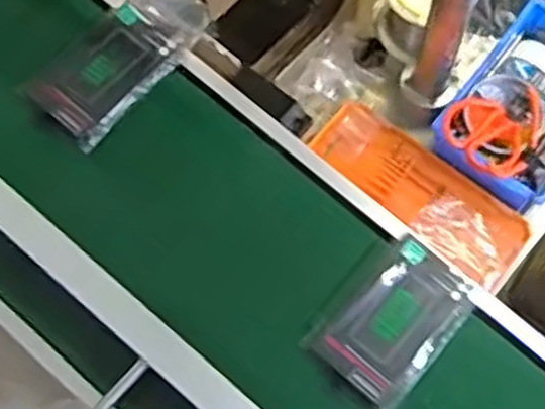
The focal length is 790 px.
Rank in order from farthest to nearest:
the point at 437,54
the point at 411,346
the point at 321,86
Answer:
the point at 321,86 → the point at 437,54 → the point at 411,346

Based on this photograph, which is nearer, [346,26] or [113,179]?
[113,179]

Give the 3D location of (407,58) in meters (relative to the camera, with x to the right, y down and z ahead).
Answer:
(0.152, -0.165, 0.874)

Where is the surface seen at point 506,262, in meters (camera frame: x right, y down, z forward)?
(0.229, 0.057, 0.757)

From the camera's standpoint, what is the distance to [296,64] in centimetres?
83.3

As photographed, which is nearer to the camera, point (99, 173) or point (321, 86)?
point (99, 173)

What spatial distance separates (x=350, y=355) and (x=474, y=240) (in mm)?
158

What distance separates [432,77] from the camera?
2.527ft

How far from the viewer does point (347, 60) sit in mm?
850

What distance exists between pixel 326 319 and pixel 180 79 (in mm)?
263

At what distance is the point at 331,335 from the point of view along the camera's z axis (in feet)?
2.196

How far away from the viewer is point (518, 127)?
766mm

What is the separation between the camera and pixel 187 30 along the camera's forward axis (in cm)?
77.0

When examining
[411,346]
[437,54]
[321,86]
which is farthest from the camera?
[321,86]

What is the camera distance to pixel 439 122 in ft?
2.498

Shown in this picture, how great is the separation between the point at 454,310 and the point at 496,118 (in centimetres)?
21.1

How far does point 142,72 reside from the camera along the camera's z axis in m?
0.749

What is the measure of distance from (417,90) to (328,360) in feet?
1.002

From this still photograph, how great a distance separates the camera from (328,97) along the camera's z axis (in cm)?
83.8

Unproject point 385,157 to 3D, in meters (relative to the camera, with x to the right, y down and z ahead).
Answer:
(0.117, -0.049, 0.811)

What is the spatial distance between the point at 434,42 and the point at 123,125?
299mm

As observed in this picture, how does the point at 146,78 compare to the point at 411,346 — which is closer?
the point at 411,346

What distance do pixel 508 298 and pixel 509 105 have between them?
0.751 meters
